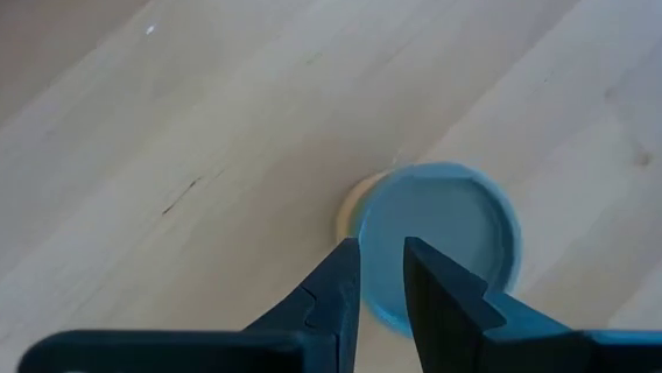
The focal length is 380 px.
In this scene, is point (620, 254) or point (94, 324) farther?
point (620, 254)

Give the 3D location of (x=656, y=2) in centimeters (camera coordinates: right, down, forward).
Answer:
(18.1, -10.2, 20.2)

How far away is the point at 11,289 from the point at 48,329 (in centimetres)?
2.4

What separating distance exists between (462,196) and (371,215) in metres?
0.032

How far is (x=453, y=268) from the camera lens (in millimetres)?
82

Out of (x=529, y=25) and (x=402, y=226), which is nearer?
(x=402, y=226)

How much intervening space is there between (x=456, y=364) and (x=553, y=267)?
16.8 centimetres

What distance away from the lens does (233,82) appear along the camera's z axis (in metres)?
0.179

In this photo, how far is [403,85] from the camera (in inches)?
7.39

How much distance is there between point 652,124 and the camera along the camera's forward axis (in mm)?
204

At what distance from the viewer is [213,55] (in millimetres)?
177

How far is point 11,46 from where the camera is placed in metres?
0.168

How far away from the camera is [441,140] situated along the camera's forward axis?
190mm

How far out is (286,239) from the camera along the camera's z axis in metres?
0.183

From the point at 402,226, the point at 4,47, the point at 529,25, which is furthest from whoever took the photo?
the point at 529,25

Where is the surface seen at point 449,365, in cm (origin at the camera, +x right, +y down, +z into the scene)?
(2.1, 3.2, 6.7)

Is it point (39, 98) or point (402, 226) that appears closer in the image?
point (402, 226)

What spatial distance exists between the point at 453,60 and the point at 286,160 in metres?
0.099

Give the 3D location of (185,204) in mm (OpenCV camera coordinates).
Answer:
(-68, 8, 178)

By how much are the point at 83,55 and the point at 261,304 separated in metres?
0.140

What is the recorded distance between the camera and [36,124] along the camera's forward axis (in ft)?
0.557

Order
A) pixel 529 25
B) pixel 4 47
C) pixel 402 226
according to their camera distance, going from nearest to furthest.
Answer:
pixel 402 226 < pixel 4 47 < pixel 529 25

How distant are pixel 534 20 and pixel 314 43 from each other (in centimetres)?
11.7
